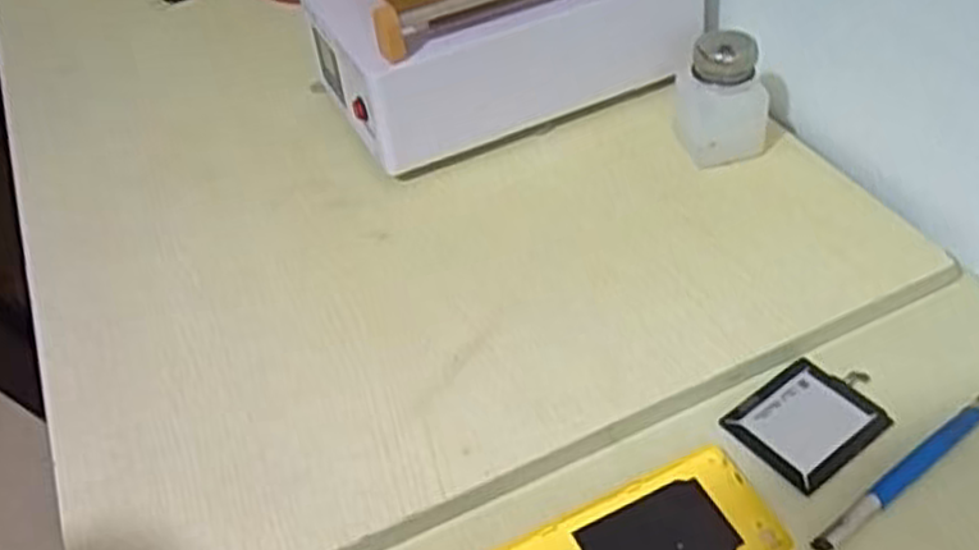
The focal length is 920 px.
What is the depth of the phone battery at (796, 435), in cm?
48.5
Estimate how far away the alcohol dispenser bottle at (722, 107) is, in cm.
61.2
